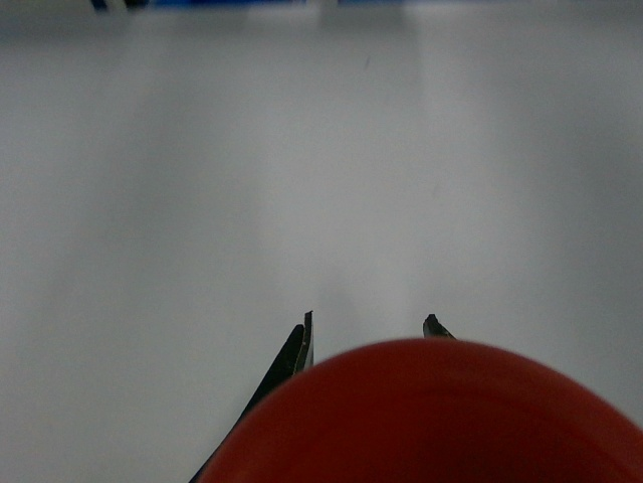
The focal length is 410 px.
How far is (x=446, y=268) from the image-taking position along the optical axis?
0.516ft

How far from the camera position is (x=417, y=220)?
0.170m

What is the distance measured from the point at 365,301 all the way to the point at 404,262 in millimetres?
23

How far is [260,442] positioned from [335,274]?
98 millimetres

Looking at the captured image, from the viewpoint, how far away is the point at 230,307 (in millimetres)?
151

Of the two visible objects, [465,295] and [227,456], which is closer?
[227,456]

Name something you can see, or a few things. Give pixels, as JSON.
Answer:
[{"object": "red button", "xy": [432, 418]}]

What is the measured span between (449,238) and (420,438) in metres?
0.113

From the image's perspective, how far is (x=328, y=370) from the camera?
6.8cm

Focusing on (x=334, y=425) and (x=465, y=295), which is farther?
(x=465, y=295)

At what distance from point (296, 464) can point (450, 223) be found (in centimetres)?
13.1

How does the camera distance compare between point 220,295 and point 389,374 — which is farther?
point 220,295

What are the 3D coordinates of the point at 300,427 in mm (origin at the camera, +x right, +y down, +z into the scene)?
(-5, 27, 62)

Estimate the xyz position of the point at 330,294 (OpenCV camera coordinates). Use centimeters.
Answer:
(0.0, 1.6, 15.2)

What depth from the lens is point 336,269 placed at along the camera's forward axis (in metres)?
0.158

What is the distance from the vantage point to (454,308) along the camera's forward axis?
0.486 ft

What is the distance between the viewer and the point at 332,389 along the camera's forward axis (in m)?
0.066

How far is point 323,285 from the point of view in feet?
0.505
